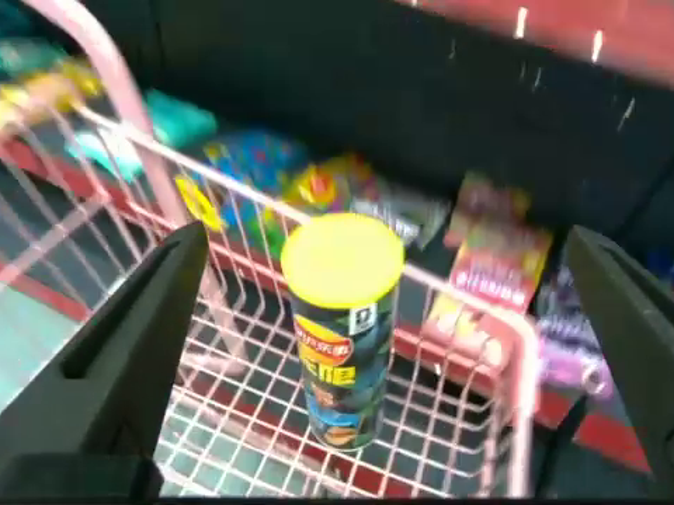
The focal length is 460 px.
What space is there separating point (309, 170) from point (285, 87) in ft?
0.488

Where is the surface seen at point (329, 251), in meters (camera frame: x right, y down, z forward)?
(-0.004, 0.000, 0.285)

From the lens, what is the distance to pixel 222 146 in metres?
0.810

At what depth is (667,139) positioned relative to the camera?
0.581m

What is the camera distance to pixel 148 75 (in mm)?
900

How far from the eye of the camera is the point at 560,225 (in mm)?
721

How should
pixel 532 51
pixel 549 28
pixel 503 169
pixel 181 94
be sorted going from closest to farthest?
pixel 549 28
pixel 532 51
pixel 503 169
pixel 181 94

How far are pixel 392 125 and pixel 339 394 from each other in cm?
52.6

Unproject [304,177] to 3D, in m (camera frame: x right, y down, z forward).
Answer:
(-0.054, -0.124, 0.768)

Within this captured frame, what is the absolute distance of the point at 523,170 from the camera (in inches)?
27.40

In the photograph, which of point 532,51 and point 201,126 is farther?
point 201,126

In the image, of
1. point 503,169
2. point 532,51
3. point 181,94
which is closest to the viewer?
point 532,51

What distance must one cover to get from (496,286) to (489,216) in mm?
166

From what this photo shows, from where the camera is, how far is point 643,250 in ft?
2.254

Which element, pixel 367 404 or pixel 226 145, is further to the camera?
pixel 226 145

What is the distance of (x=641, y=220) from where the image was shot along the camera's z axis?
26.06 inches

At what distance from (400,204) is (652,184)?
36.2 centimetres

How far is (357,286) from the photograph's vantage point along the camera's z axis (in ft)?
0.876

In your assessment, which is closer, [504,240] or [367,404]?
[367,404]

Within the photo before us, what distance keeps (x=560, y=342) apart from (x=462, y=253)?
178 mm

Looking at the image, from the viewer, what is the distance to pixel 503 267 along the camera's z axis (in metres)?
0.643

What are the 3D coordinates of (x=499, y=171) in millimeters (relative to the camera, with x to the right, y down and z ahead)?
(257, -127, 715)

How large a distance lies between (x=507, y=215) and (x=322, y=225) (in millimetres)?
534
